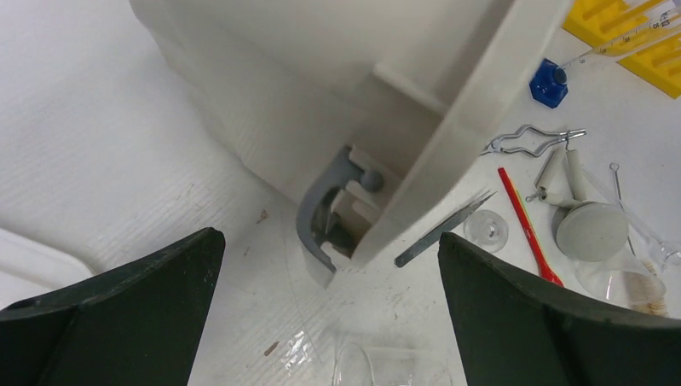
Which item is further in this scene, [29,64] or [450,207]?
[450,207]

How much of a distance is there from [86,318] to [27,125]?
0.215 meters

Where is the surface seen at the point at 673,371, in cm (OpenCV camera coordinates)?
(4.3, 2.3, 4.7)

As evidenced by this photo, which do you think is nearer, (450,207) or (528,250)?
(450,207)

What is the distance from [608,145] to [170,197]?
46.8 centimetres

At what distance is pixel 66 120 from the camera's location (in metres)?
0.229

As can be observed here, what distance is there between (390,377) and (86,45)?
0.318 meters

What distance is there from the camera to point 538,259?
0.356m

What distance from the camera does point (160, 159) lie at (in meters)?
0.246

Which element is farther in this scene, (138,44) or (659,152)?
(659,152)

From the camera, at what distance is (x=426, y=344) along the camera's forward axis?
0.300 meters

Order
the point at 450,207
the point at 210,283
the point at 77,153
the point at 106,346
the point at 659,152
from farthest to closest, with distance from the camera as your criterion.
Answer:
the point at 659,152
the point at 450,207
the point at 77,153
the point at 210,283
the point at 106,346

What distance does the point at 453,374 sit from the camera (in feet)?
1.003

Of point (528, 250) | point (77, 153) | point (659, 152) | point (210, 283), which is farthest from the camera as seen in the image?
point (659, 152)

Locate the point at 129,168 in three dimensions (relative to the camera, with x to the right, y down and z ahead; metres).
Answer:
(-0.137, -0.016, 0.239)

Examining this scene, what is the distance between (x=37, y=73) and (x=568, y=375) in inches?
11.78

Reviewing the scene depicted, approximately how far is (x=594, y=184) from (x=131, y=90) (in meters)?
0.456

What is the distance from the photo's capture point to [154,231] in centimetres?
23.8

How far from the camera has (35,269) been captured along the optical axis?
20.8cm

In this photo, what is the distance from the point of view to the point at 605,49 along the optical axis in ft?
1.112

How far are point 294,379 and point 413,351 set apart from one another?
9.9cm

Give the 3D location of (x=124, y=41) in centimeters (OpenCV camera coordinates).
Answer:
(-14.6, -10.3, 24.9)

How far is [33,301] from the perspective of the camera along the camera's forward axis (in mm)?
79
